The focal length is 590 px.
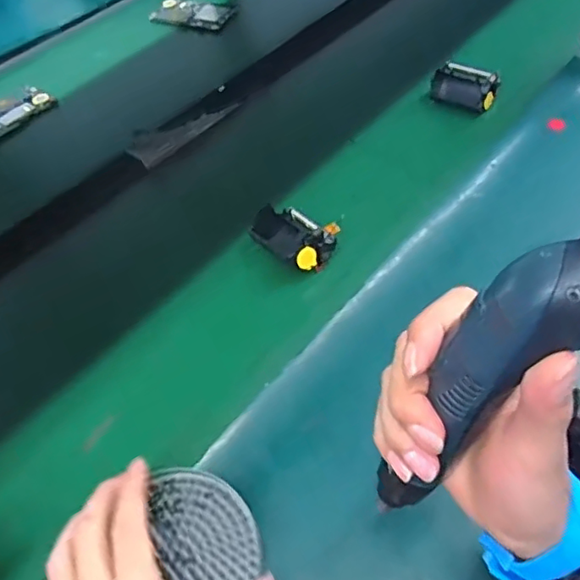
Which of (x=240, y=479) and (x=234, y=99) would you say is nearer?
(x=240, y=479)

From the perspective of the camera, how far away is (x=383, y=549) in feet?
1.337

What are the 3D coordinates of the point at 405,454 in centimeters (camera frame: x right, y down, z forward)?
(5.5, 7.6, 28.2)

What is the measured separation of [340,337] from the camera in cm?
48.7

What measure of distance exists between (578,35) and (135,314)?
61.6 centimetres

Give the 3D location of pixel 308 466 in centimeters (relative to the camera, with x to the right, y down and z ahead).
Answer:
(1.5, 12.7, 44.4)

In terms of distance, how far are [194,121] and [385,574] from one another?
20.32 inches

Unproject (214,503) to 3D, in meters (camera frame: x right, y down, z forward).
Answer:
(-0.050, 0.143, 0.422)

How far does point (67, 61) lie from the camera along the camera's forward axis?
2.717ft

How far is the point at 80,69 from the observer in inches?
32.01

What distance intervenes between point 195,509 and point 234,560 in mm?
43

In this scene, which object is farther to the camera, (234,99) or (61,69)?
(61,69)

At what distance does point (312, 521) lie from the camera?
0.423 m

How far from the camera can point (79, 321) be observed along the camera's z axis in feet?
2.190

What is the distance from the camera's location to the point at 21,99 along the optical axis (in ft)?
2.543

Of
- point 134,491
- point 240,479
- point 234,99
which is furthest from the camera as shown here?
point 234,99

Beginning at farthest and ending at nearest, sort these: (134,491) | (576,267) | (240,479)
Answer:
1. (240,479)
2. (134,491)
3. (576,267)

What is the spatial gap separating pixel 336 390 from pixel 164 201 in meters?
0.349

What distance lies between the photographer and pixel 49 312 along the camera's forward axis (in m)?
0.648

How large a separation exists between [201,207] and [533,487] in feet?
1.847

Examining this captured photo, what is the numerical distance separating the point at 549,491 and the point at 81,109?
74.9cm

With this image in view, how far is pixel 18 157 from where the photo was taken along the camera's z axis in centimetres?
76.9

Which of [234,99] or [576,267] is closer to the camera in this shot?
[576,267]
